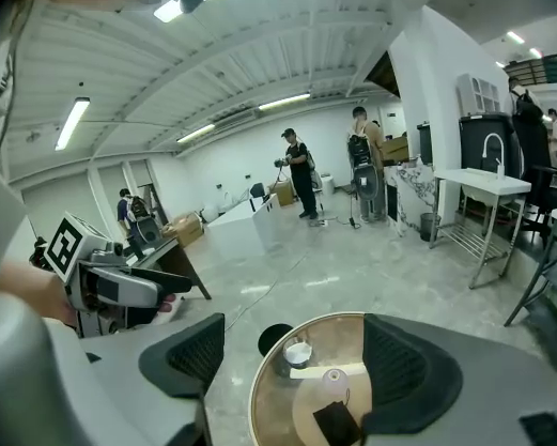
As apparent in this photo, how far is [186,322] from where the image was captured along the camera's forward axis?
1328mm

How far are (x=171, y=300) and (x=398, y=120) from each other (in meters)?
6.377

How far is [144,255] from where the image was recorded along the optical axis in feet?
3.371

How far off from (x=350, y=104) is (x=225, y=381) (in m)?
6.276

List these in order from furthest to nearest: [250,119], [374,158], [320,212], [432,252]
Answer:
[250,119] > [320,212] > [374,158] > [432,252]

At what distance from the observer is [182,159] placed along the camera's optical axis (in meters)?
5.407

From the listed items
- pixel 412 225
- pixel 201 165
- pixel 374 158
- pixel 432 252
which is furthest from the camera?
pixel 201 165

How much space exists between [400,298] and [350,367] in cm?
73.9

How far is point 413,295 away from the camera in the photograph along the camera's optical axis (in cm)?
90.4

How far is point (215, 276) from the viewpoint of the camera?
2026 millimetres

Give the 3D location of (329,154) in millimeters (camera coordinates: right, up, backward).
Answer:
(1587, 2188, -4794)

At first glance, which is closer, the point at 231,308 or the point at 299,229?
the point at 231,308

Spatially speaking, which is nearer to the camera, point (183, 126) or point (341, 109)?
point (183, 126)

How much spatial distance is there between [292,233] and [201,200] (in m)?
4.762

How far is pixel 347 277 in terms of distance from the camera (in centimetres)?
134.2

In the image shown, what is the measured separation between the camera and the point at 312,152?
4.850 metres

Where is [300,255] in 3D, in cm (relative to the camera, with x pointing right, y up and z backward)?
(27.5, -39.6, -195.1)

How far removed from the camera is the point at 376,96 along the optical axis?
3825 millimetres

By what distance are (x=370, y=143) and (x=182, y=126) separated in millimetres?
4345

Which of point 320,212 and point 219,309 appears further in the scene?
point 320,212

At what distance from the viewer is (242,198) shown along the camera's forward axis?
5689 mm

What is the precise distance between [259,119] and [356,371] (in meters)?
5.461

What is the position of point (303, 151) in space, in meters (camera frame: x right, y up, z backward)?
(0.418, 1.271, -2.733)
